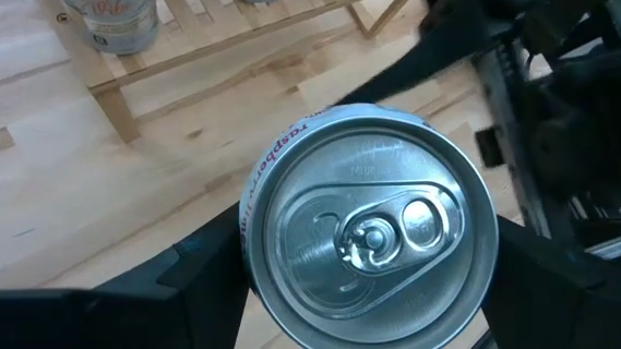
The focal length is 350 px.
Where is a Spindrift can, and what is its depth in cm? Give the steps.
Location: (370, 224)
Endpoints: (241, 226), (496, 226)
Size in pixels = 496 − 241 = 255 px
True size ≈ 5.7 cm
Distance = focal length × true size / size in pixels = 350 × 5.7 / 255 = 7.8 cm
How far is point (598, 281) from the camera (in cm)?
6.0
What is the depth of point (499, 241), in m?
0.081
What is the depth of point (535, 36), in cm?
15.8
